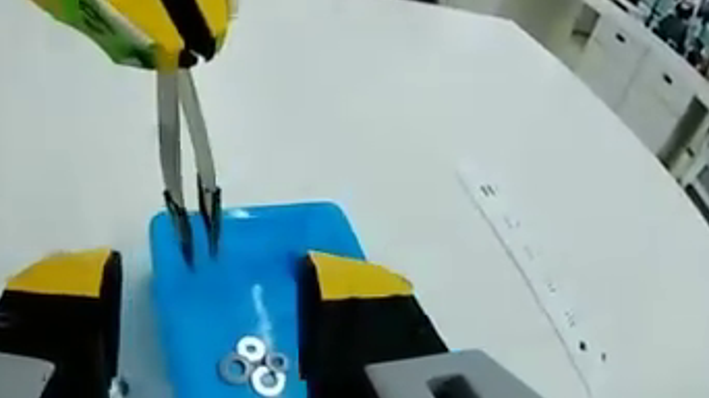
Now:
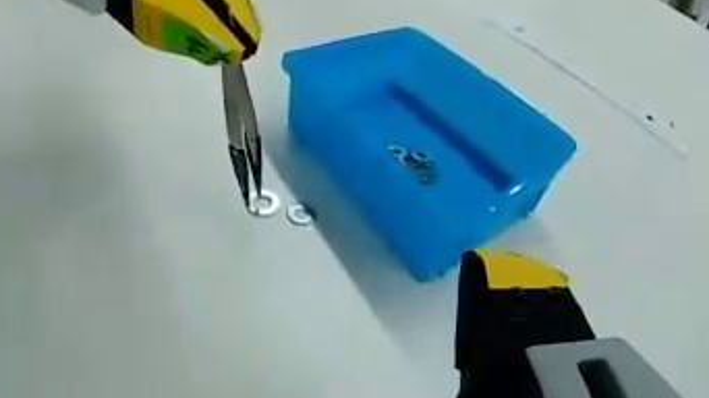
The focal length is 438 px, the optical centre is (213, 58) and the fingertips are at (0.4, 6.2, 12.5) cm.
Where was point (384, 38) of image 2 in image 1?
[299, 209]
